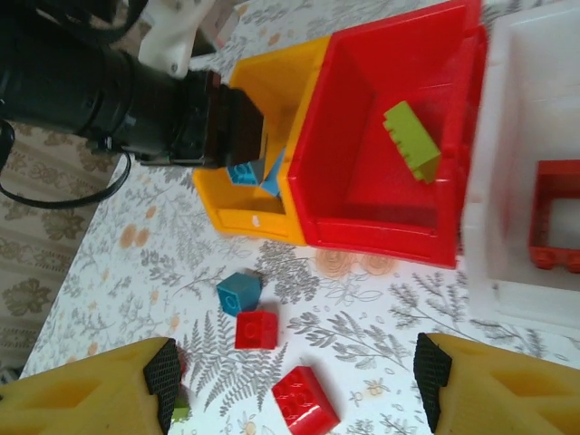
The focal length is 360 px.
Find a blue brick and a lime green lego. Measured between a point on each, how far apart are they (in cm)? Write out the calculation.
Blue brick: pixel (238, 290), depth ≈ 32.8 cm
Lime green lego: pixel (418, 149), depth ≈ 26.9 cm
Difference across the image ≈ 18.8 cm
Depth difference = 32.8 − 26.9 = 5.9 cm
Total distance = √(difference across the image² + depth difference²) = √(18.8² + 5.9²) = 19.7 cm
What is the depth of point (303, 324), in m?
0.309
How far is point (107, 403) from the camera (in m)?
0.061
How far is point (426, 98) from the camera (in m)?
0.317
